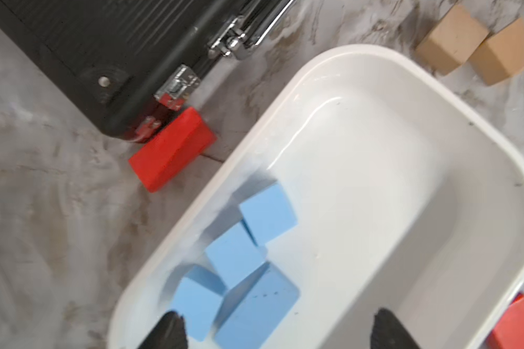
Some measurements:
(1) To wedge a folded napkin into the gap between the blue block located at (x=269, y=299) and the red block located at (x=185, y=137), which side of the red block located at (x=185, y=137) should it go against, from the camera's view: right or left? Return JSON.
Solution: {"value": "right"}
(2) Suppose I rotate this shot 90° clockwise to make it portrait. Will the red block located at (x=185, y=137) sit higher or lower in the frame than the blue block located at (x=269, y=299)? Return JSON.
Solution: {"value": "higher"}
